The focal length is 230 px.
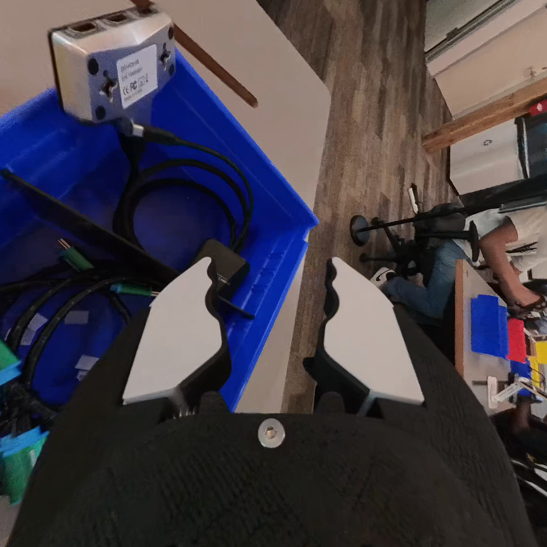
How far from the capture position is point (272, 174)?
0.774 feet

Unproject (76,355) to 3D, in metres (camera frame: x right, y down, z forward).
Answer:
(-0.173, 0.072, 0.203)

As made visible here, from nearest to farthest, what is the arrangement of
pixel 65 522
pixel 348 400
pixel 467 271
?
pixel 65 522, pixel 348 400, pixel 467 271

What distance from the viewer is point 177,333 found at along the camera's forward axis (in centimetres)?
7.9

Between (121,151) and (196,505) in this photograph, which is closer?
(196,505)

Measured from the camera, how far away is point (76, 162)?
0.188 m

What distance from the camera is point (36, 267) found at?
0.193 metres

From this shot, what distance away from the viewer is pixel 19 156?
13.7cm

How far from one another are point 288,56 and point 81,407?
0.547 m

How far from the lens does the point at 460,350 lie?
1055 mm

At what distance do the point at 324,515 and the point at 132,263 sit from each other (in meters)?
0.225

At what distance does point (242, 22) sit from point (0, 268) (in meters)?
0.441

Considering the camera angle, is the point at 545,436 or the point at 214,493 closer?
the point at 214,493

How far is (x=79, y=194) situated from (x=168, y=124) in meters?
0.107

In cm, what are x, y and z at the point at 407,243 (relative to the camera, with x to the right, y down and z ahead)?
(117.7, -26.2, 200.5)

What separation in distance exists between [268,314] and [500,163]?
14.103ft

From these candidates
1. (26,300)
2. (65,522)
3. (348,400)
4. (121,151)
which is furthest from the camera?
(121,151)

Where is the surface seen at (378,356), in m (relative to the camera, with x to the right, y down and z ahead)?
(0.033, 0.025, 0.071)

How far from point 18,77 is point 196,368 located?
0.301 m

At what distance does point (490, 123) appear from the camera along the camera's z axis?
2.419m

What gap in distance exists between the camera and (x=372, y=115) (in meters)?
2.091

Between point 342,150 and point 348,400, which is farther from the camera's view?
point 342,150

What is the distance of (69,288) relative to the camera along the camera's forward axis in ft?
0.661
